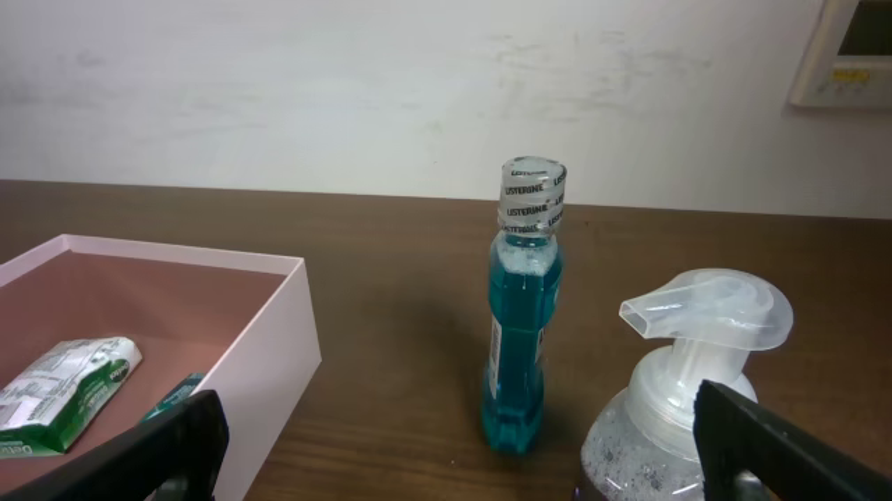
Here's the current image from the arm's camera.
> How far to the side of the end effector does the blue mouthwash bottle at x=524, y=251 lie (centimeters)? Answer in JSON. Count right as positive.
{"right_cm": 3.9}
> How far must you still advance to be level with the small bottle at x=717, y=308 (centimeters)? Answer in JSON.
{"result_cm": 4.7}
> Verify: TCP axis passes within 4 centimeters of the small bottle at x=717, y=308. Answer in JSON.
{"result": false}
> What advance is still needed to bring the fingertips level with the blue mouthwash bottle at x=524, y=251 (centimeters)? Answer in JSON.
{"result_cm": 12.5}
